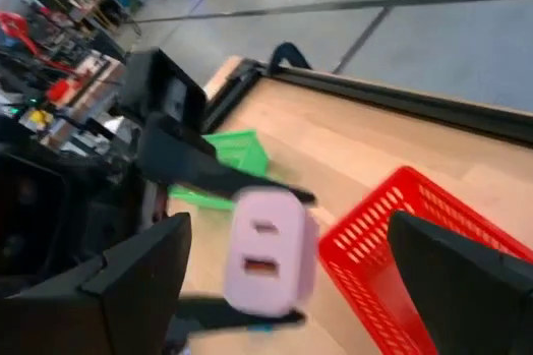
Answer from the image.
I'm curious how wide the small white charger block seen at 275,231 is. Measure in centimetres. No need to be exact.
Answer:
3
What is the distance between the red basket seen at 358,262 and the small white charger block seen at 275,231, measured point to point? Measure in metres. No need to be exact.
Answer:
0.22
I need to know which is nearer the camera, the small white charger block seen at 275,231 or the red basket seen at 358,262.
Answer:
small white charger block
